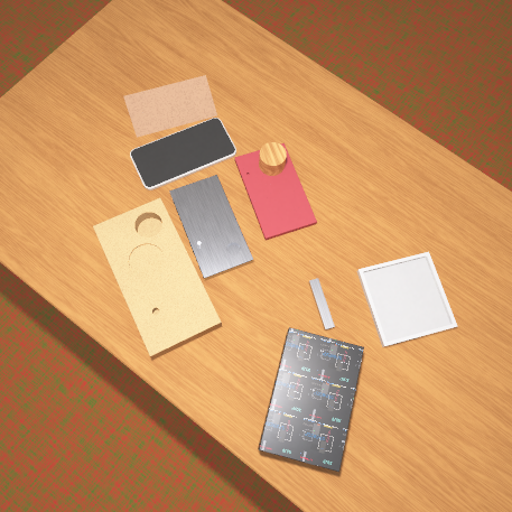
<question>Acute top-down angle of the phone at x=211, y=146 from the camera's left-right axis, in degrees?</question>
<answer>26</answer>
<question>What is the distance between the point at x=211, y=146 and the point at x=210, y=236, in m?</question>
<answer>0.150</answer>
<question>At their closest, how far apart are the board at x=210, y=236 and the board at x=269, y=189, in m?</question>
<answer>0.029</answer>
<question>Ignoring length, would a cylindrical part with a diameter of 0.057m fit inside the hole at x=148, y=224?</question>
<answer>No</answer>
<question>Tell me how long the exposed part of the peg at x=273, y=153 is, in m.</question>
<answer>0.030</answer>
